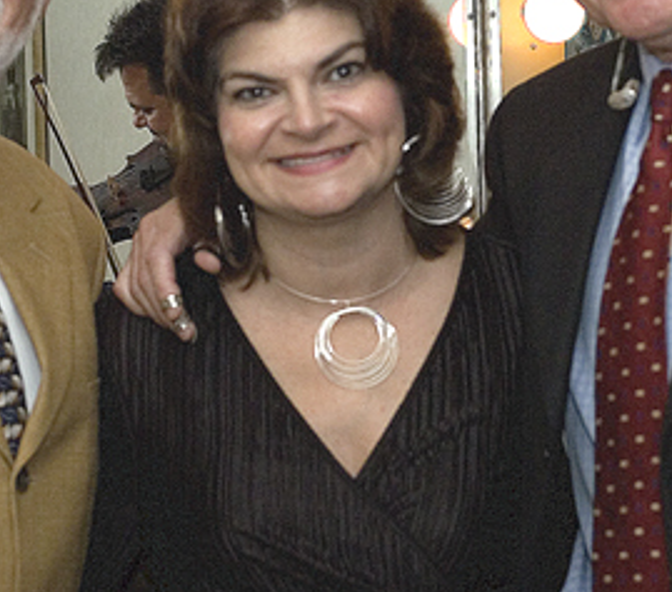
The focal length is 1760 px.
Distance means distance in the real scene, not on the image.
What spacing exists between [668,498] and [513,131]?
0.62 meters

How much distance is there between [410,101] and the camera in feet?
6.16

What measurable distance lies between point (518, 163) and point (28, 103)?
3.92ft

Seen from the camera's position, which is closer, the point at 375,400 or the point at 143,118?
the point at 375,400

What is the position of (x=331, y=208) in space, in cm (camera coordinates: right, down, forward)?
(-1, -9, 176)

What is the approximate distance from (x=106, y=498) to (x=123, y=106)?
1239mm

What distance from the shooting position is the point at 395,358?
183 centimetres

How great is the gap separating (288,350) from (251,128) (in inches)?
9.4

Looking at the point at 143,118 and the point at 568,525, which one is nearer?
the point at 568,525

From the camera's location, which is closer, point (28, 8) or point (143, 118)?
point (28, 8)

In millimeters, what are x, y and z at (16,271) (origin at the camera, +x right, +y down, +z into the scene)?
(-313, -25, 1716)

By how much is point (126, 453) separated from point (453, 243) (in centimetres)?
42

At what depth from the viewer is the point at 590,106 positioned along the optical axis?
6.38ft

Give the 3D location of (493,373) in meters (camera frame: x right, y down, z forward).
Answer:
(0.16, 0.08, 1.82)

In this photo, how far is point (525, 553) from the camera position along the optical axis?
1.75m

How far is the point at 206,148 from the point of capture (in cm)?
189

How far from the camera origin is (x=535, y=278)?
71.6 inches

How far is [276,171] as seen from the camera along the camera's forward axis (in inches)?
70.1

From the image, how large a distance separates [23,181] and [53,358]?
0.26m

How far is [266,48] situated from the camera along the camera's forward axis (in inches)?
69.8

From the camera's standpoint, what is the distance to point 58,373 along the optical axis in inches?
66.8
